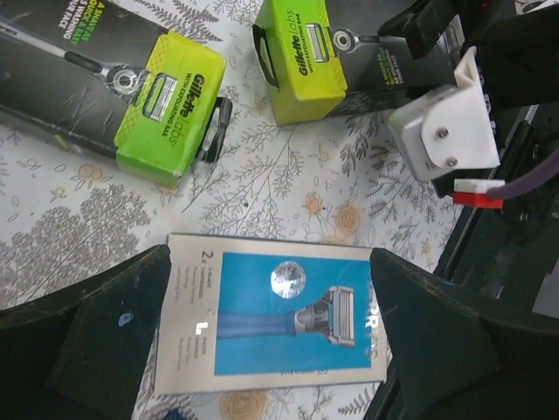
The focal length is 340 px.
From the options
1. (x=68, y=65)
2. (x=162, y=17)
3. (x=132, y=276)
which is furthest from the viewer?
(x=162, y=17)

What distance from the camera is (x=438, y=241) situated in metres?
0.365

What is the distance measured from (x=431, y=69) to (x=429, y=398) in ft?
0.990

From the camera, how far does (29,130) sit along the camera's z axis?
233 millimetres

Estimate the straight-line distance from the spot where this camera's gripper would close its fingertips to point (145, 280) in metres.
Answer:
0.052

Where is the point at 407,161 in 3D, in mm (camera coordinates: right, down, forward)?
(76, -29, 192)

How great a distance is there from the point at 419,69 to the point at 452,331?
0.289 meters

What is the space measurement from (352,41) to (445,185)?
0.531 ft

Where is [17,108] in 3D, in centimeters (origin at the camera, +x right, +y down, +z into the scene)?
(-15.7, -6.4, 20.8)

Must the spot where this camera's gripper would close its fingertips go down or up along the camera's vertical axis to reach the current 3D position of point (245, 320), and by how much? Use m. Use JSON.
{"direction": "down", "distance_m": 0.063}

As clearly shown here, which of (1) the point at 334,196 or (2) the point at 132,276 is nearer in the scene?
(2) the point at 132,276

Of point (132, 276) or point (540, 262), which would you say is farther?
point (540, 262)

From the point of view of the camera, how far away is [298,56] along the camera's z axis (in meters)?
0.269

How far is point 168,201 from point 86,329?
206 mm

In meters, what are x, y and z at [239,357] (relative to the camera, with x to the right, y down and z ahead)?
(-0.024, 0.107, 0.254)

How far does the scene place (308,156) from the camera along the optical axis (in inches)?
12.82

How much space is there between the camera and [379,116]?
0.355 meters

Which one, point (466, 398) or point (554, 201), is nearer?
point (466, 398)

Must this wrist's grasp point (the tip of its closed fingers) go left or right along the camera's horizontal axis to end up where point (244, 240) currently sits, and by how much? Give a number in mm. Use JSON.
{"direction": "left", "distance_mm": 20}

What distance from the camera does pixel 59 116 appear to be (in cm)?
21.5

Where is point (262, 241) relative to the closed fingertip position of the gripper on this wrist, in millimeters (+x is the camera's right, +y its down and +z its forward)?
(-7, 4, 118)

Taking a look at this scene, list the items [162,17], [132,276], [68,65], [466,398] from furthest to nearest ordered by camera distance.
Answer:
[162,17]
[68,65]
[132,276]
[466,398]

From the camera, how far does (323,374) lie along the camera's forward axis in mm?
273

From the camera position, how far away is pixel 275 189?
312mm

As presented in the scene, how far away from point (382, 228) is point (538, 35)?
0.195 metres

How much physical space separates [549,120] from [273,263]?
422 mm

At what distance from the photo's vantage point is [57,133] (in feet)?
0.711
